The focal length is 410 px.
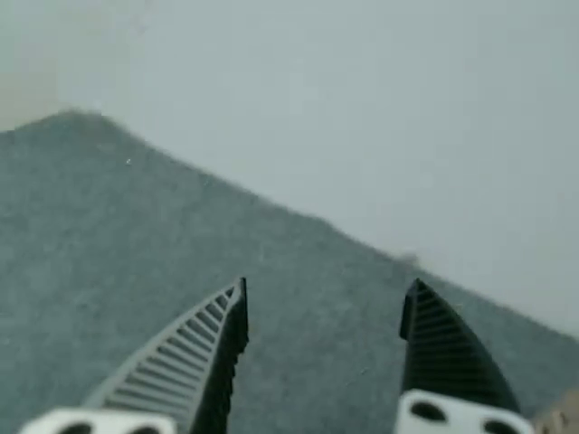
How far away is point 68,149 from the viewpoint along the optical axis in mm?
449

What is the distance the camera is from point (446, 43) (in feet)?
1.17

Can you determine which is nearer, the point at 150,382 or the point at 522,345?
the point at 150,382

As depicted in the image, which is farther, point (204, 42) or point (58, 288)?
point (204, 42)

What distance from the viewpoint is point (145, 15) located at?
0.44 metres

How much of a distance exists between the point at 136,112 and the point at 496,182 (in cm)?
42.5

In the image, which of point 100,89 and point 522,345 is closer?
point 522,345

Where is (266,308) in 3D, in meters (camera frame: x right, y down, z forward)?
(-0.019, 0.075, 0.349)

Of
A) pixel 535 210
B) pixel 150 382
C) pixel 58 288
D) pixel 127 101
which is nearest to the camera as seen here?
pixel 150 382

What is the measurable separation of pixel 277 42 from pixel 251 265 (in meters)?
0.22

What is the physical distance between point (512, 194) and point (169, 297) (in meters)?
0.34

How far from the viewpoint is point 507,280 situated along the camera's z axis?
0.46 meters

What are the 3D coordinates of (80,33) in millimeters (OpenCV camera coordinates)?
(-246, -222, 482)

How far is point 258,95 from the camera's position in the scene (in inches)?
17.58

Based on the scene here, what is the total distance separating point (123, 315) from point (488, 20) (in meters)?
0.38

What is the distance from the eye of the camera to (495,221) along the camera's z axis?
42.9 centimetres

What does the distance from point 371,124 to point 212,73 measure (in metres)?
0.18

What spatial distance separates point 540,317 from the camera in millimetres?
469

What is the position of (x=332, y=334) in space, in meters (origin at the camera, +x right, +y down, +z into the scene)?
(0.037, 0.096, 0.346)

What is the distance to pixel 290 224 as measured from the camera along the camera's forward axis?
44.2 cm

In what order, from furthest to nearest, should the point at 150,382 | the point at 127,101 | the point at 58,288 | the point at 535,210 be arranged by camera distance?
the point at 127,101 → the point at 535,210 → the point at 58,288 → the point at 150,382

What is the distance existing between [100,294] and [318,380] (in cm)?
18.2

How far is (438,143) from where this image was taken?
40.6 centimetres
